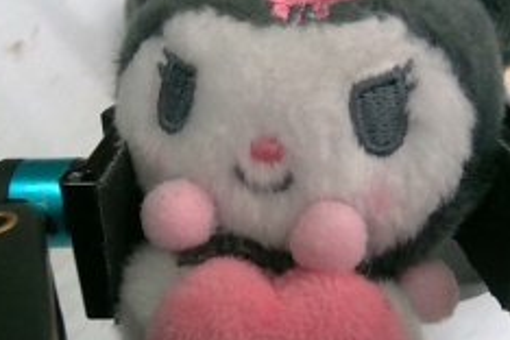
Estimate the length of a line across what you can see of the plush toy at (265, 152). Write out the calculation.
True size ≈ 6.6 cm
Endpoints: (125, 147), (493, 162)
Apparent size = √((493 − 125)² + (162 − 147)²) = 368 px
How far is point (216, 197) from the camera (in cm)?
7.7
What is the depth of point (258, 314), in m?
0.064
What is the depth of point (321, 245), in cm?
7.0
